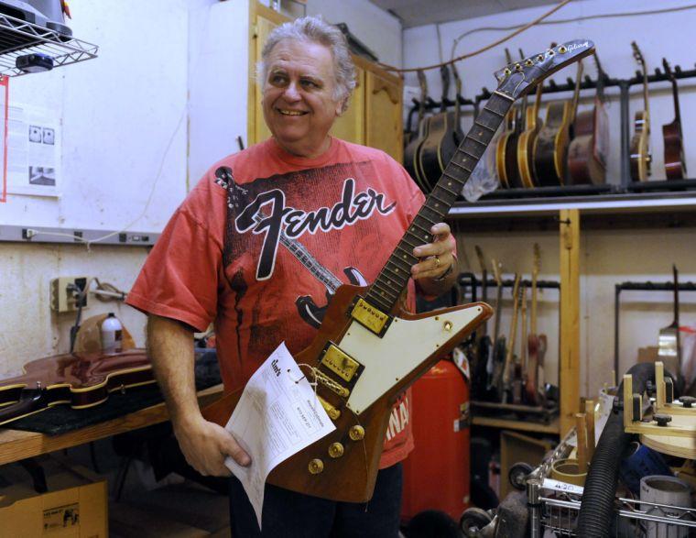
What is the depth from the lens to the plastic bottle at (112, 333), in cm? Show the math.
Edges: (111, 312), (111, 354)
Physical size parallel to the image plane ≈ 13.0 cm
Apparent size = 354 − 312 = 42 px
Focal length ≈ 600 px
Depth = focal length × physical size / apparent size = 600 × 13.0 / 42 = 185.7 cm
